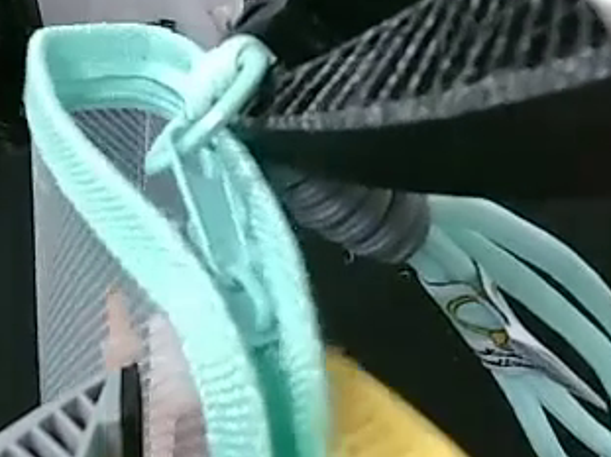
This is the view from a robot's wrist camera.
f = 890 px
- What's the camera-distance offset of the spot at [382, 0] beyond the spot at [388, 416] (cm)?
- about 3.6 centimetres
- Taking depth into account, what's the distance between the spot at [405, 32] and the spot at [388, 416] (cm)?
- about 4.8 centimetres
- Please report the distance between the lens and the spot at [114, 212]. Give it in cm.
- about 13.3 centimetres
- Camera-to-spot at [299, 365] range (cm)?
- about 10.7 centimetres
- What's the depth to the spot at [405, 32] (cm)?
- about 11.7 centimetres
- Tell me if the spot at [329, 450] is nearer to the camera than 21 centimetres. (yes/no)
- yes
